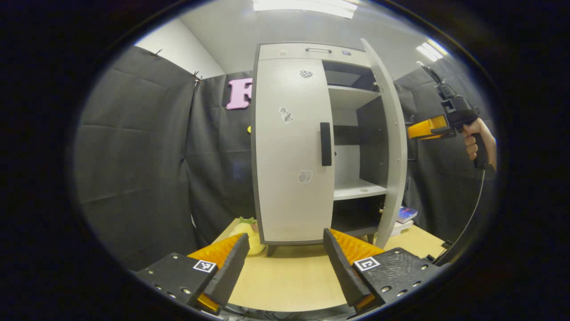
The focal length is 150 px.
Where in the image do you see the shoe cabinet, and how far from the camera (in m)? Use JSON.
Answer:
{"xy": [294, 147], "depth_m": 0.449}

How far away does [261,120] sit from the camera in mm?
442

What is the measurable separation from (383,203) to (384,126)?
1.225 ft

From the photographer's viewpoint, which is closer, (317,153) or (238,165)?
(317,153)

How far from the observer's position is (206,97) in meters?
0.948

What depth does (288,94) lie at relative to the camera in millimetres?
430

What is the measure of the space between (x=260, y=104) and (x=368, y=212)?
2.441 ft

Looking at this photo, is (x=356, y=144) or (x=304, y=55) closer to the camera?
(x=304, y=55)

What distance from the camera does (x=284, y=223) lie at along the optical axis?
18.70 inches

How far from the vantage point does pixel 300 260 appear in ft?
1.689

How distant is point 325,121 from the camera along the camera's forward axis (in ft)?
1.436

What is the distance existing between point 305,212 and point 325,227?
4.30 inches

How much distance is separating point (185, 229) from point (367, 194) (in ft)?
3.831

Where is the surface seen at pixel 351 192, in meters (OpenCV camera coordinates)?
(0.275, 0.137, 0.522)

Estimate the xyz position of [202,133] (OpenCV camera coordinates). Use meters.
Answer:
(-0.617, -0.252, 0.938)

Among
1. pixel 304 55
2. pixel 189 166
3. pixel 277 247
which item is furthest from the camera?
pixel 189 166

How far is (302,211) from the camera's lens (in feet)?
1.534

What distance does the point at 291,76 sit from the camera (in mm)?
422

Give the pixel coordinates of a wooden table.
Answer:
(285,281)
